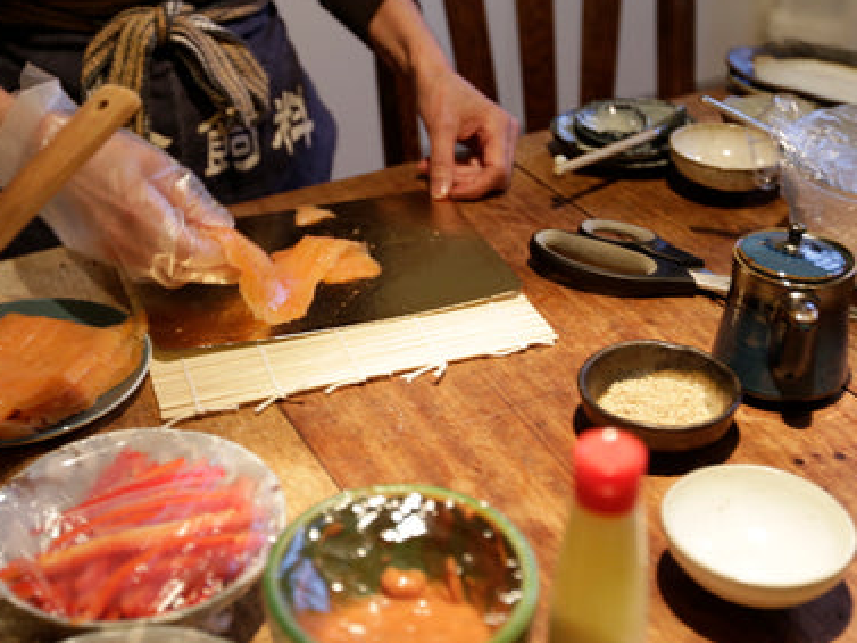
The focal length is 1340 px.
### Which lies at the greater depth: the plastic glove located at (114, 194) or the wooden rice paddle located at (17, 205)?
The plastic glove, by depth.

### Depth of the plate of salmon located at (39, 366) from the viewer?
It's roughly 32.1 inches from the lens.

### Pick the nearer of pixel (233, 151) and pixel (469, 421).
Pixel (469, 421) is nearer.

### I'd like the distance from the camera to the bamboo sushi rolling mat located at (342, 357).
It's about 33.7 inches away.

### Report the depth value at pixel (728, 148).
Close to 43.1 inches.

